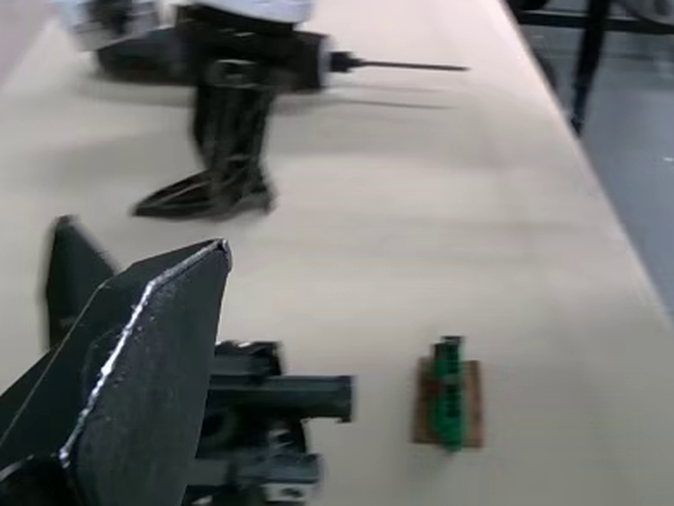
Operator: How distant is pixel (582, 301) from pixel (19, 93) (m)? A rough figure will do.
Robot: 0.41
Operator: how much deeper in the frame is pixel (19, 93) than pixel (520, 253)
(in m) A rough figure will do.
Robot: 0.15
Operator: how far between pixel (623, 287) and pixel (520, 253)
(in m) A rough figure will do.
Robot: 0.05
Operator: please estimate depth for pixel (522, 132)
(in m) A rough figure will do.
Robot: 0.42
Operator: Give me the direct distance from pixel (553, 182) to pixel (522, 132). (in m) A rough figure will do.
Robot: 0.05
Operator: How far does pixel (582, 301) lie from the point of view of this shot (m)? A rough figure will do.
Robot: 0.31
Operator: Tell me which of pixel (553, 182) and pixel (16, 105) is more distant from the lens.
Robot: pixel (16, 105)
